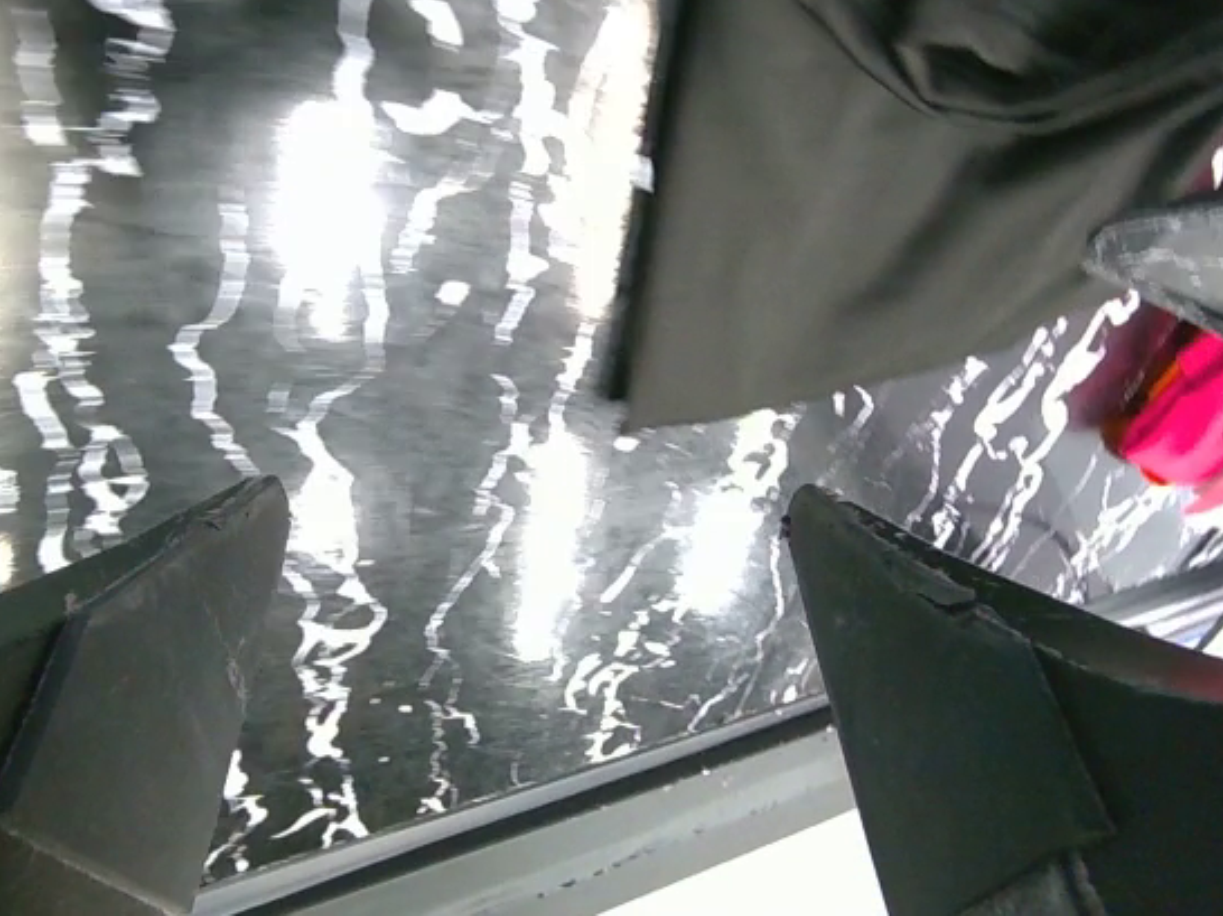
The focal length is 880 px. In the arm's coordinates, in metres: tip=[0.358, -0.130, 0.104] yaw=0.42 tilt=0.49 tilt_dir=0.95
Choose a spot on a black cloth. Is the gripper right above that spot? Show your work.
Black cloth: at (948, 52)
Spot straight below the gripper: (388, 264)
Error right in the image ≈ 0.135 m
Error up in the image ≈ 0.046 m
Image right, in the arm's axes = (cos(yaw), sin(yaw)) = (cos(0.42), sin(0.42)) = (0.913, 0.408)
Image up, in the arm's axes = (-sin(yaw), cos(yaw)) = (-0.408, 0.913)
Move = error right × image right + error up × image up = 0.135 × (0.913, 0.408) + 0.046 × (-0.408, 0.913) = (0.104, 0.097) m
Goal = tip + move = (0.358, -0.130) + (0.104, 0.097) = (0.462, -0.033) m
Distance to move = √(0.104² + 0.097²) = 0.142 m
Lined up (within 0.02 m)? 0.142 ≥ 0.02, so no
